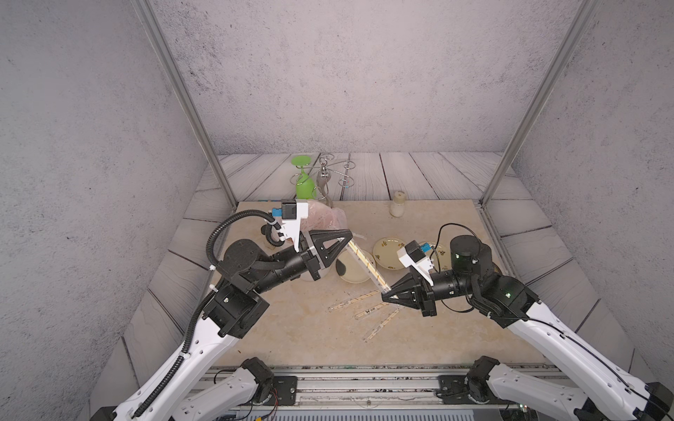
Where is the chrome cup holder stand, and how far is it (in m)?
(324, 169), 0.924 m
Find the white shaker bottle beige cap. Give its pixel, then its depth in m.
(397, 208), 1.166 m
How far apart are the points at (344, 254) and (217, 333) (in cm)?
63.3
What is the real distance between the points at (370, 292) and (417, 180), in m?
0.549
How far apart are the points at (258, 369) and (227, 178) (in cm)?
81.2
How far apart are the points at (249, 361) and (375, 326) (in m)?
0.394
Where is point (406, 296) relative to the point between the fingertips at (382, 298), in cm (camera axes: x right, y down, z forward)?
5.4, 0.0, 1.0
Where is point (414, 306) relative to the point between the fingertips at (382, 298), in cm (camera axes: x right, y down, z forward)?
6.4, 1.1, -1.9
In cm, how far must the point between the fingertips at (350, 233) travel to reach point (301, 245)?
10.2
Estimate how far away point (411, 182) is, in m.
1.200
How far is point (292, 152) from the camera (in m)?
1.079
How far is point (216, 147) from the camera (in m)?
1.055
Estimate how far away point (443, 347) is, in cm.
82.6
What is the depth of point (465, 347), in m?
0.824
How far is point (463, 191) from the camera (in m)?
1.242
